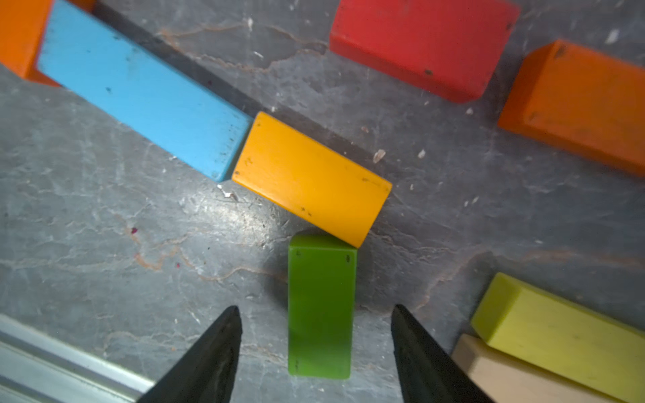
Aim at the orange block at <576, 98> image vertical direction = up
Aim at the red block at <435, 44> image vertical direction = up
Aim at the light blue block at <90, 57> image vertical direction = up
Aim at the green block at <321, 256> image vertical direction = up
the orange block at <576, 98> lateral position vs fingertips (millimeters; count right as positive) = 95
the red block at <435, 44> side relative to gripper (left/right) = right
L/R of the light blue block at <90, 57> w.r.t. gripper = left
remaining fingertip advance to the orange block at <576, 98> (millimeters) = 27
